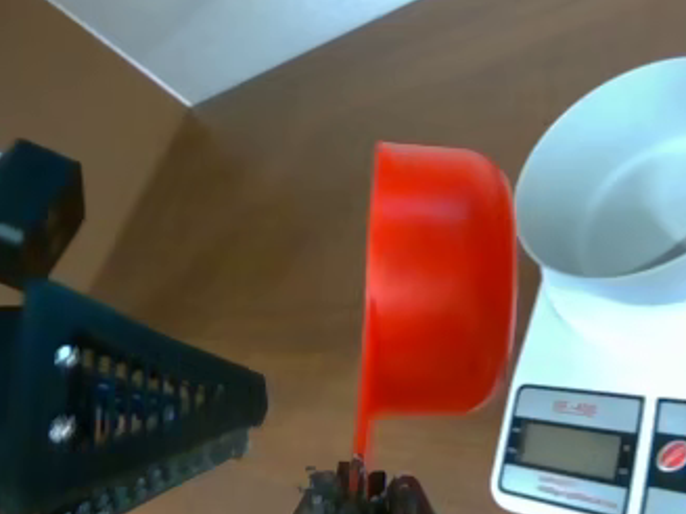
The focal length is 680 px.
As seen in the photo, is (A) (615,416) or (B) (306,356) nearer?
(A) (615,416)

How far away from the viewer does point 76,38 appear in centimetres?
100.5

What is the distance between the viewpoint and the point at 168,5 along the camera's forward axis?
911 millimetres

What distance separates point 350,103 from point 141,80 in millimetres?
481

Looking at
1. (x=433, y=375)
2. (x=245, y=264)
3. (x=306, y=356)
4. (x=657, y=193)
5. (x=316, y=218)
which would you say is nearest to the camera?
(x=433, y=375)

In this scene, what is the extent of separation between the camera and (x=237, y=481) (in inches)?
19.87

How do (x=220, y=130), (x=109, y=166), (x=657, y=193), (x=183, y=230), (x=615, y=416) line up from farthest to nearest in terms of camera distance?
(x=109, y=166) → (x=220, y=130) → (x=183, y=230) → (x=657, y=193) → (x=615, y=416)

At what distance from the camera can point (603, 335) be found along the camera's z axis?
1.042 feet

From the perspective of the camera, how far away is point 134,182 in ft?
3.363

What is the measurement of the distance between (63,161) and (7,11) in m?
0.836

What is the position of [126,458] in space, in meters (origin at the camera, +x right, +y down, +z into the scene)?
(-0.061, 0.057, 0.194)

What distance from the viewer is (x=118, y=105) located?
1.030 meters

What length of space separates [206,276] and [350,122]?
222mm

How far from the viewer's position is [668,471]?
280mm

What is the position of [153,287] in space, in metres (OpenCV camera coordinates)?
(-0.218, 0.035, 0.801)

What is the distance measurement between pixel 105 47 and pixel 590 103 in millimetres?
875

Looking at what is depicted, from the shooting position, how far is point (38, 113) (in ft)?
3.121

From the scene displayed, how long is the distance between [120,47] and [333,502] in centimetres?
105.8

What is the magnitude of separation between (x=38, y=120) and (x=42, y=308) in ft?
2.781

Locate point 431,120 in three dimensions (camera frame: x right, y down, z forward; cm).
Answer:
(7.8, -11.9, 59.0)

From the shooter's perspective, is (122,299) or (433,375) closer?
(433,375)

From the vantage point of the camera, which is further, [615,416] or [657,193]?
[657,193]

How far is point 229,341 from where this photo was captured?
62.0cm
